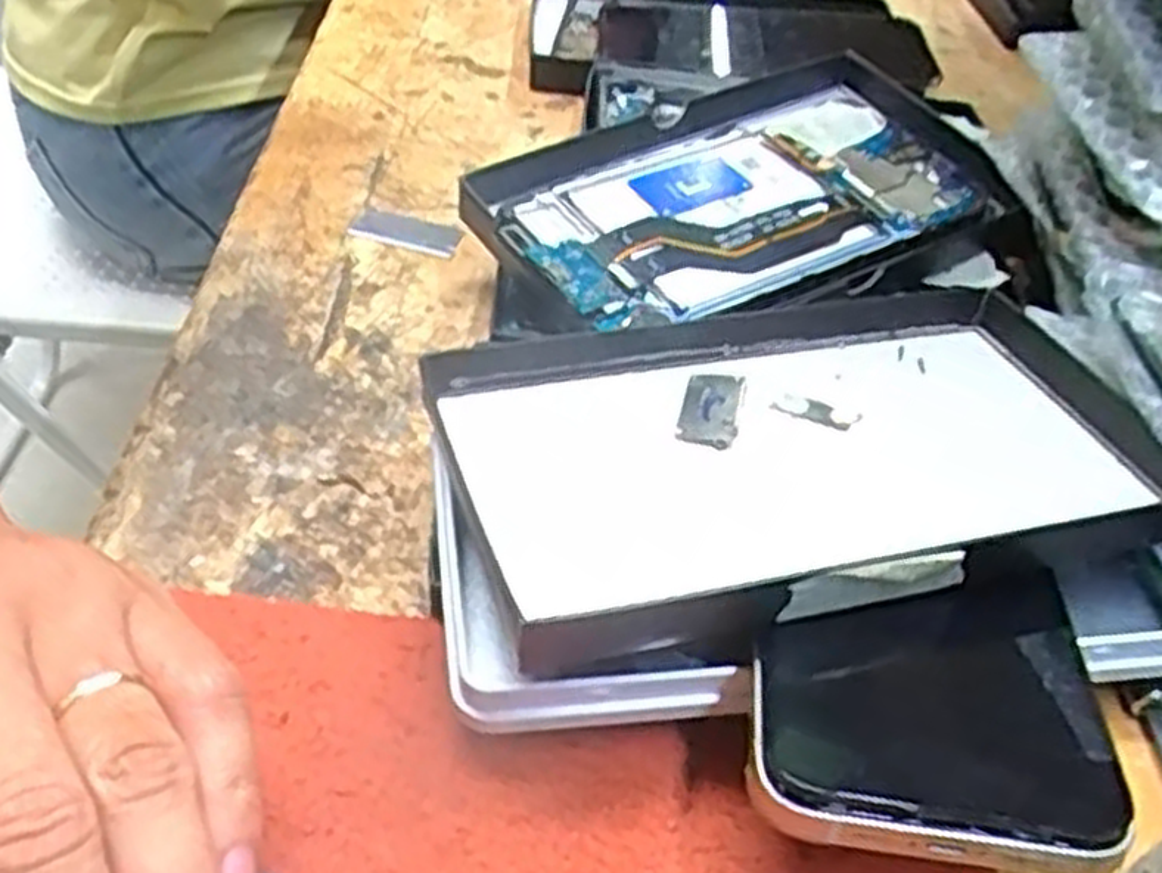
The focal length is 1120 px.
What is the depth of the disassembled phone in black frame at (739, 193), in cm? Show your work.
Edge pixels: (515, 276), (967, 136)
True span ≈ 16.1 cm
Apparent span = √((967 − 515)² + (276 − 136)²) = 473 px
Depth = focal length × true span ÷ apparent span = 1120 × 16.1 ÷ 473 = 38.1 cm
